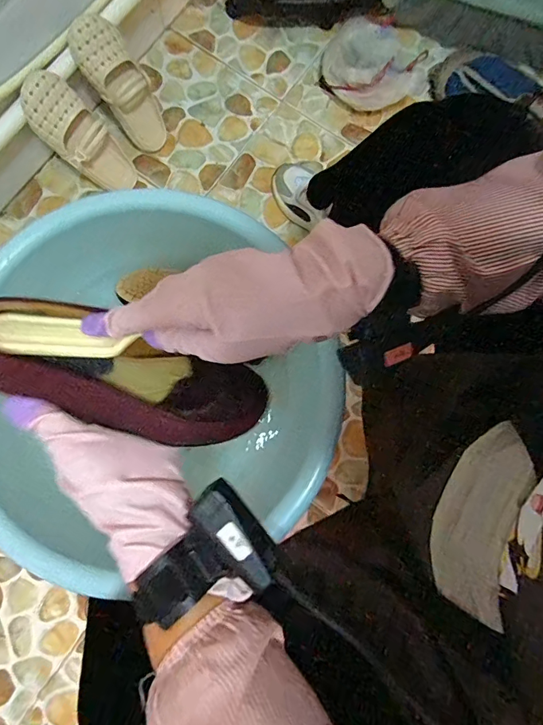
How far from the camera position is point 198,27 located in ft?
2.577

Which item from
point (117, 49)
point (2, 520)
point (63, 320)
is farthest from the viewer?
point (117, 49)

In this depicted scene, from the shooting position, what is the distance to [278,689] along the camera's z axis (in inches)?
10.82

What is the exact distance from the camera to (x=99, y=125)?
2.147ft

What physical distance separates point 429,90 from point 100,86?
1.930 feet

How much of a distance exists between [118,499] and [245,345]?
0.136m

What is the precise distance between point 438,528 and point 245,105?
2.571 ft

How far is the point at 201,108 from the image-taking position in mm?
790

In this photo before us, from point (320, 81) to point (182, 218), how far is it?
0.518 metres

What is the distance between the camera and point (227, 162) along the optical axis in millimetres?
793

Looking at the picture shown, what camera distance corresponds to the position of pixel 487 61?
0.731 meters

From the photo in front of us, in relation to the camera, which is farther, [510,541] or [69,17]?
[69,17]

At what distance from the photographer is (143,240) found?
0.559 metres

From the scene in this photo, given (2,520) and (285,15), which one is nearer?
(2,520)

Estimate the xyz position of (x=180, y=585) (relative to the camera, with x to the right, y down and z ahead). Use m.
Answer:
(-0.060, 0.138, 0.288)

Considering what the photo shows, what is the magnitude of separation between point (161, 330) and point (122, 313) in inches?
1.20

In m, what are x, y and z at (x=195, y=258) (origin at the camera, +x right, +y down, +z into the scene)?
(-0.111, -0.152, 0.591)

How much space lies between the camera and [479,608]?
1.106 feet

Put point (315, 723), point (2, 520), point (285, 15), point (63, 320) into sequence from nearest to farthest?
point (315, 723)
point (63, 320)
point (2, 520)
point (285, 15)

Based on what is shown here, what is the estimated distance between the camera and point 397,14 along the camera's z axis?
30.13 inches

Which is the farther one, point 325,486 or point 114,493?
point 325,486

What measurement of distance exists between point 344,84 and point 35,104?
1.761 feet

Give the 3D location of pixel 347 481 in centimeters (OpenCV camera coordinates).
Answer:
(12.2, 19.0, 76.5)
